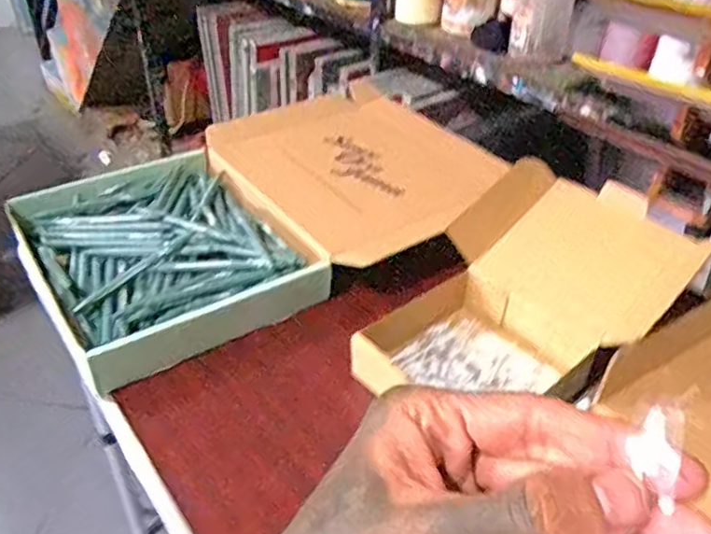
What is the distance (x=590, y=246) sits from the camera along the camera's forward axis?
635 mm

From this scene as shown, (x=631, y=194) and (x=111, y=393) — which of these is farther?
(x=631, y=194)

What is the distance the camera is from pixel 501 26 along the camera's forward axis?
109.7 centimetres

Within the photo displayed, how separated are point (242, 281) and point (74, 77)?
2147 mm

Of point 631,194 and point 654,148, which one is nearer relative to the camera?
point 631,194

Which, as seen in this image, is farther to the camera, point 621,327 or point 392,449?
point 621,327

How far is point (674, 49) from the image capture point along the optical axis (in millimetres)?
934

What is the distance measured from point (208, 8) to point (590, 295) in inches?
49.30

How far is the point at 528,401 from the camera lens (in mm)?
206

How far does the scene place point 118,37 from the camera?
170.6 cm

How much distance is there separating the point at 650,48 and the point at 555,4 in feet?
0.525

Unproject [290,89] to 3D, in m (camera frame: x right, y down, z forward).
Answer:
(-0.146, -0.401, 1.422)

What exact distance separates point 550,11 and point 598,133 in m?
0.223

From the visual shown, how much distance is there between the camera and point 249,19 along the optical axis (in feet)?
4.949

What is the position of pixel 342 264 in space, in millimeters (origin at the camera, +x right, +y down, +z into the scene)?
(-13, -3, 658)

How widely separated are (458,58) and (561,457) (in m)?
0.971

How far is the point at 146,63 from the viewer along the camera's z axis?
69.66 inches

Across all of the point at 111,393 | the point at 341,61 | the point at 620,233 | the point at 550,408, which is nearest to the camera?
the point at 550,408

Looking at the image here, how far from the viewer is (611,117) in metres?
0.917

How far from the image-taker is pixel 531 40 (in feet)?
3.332

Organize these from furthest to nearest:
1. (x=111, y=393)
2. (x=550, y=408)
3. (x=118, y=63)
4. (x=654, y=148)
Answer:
(x=118, y=63) > (x=654, y=148) > (x=111, y=393) > (x=550, y=408)

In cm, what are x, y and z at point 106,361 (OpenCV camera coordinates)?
(-21.8, 8.3, 55.7)

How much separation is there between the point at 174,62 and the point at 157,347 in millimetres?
1427
